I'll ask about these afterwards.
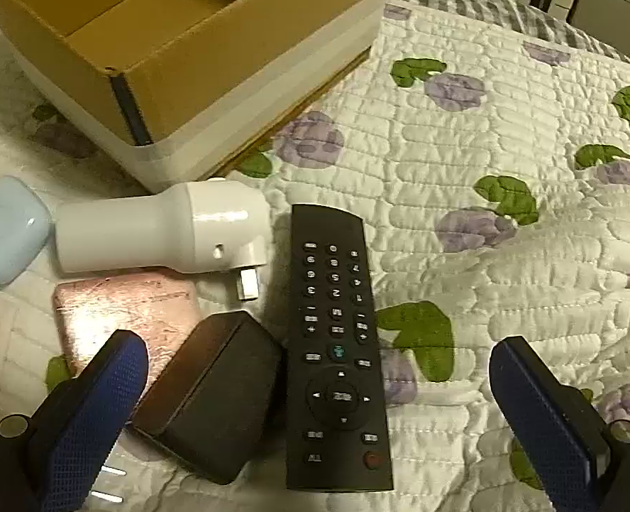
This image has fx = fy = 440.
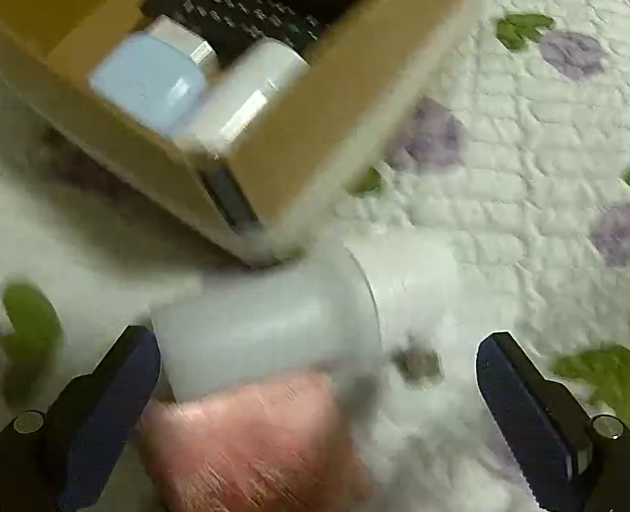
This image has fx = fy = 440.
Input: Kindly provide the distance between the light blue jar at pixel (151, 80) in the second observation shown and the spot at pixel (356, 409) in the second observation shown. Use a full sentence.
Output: From the light blue jar at pixel (151, 80) in the second observation shown to the spot at pixel (356, 409) in the second observation shown it is 6.0 inches.
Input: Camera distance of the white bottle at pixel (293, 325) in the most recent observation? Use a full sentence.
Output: The distance between the lens and the white bottle at pixel (293, 325) in the most recent observation is 4.9 inches.
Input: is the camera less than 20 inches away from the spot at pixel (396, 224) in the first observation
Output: Yep
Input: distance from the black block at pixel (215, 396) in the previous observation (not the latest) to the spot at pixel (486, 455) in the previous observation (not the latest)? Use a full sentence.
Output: The distance from the black block at pixel (215, 396) in the previous observation (not the latest) to the spot at pixel (486, 455) in the previous observation (not the latest) is 4.4 inches.
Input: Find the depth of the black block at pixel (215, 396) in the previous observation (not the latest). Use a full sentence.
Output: The distance from the camera to the black block at pixel (215, 396) in the previous observation (not the latest) comes out to 6.1 inches.
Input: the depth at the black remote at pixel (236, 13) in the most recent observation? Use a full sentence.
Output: The image puts the black remote at pixel (236, 13) in the most recent observation at a depth of 7.5 inches.
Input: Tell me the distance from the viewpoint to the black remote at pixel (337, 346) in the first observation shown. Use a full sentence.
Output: The range from the camera to the black remote at pixel (337, 346) in the first observation shown is 7.0 inches.
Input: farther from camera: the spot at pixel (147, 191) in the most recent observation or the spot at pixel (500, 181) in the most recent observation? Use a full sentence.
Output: Checking the spot at pixel (147, 191) in the most recent observation against the spot at pixel (500, 181) in the most recent observation, the farther from the camera turns out to be the spot at pixel (500, 181) in the most recent observation.
